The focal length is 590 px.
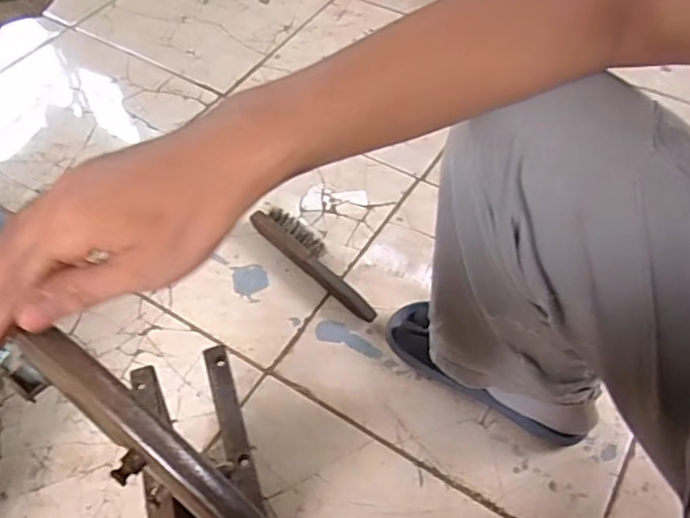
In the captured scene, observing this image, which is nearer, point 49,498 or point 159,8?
point 49,498

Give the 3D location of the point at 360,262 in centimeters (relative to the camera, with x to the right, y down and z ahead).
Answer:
(2.2, 0.5, 85.7)

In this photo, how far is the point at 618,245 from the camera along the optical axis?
34.9 cm

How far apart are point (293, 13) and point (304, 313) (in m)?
0.753

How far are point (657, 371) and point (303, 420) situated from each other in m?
0.420

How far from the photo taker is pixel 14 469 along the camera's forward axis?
2.209ft

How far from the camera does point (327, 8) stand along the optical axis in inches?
49.80

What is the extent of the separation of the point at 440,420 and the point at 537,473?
118 millimetres

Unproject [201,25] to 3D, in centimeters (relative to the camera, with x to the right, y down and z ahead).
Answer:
(-29.8, -48.4, 122.0)

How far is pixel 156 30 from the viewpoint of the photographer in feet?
3.993

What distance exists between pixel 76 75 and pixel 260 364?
0.713 metres

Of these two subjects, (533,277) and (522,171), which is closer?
(522,171)

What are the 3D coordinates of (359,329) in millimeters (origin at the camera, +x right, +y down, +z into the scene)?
(19, 94, 786)

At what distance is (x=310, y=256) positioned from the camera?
83.2 cm

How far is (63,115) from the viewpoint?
1020 millimetres

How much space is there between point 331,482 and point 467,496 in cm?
14.9

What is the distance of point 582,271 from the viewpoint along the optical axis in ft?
1.216

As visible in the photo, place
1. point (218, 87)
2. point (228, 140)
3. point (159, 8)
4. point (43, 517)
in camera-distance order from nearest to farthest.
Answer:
point (228, 140) < point (43, 517) < point (218, 87) < point (159, 8)

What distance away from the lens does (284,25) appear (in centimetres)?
122.5

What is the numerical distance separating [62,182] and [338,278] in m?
0.557

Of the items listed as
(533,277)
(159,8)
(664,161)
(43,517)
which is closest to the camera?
(664,161)

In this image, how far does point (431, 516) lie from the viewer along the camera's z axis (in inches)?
25.21
